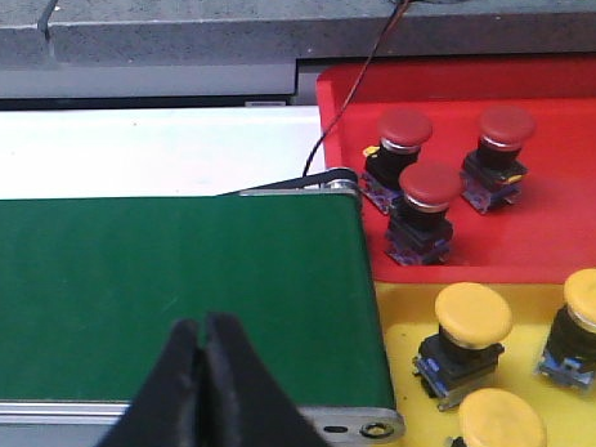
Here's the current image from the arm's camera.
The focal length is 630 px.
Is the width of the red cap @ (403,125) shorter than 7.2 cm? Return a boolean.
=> True
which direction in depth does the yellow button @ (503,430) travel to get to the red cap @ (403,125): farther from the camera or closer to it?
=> Farther.
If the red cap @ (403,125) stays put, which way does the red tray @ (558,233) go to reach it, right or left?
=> Left.
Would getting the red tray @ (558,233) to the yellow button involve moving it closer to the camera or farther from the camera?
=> Closer.
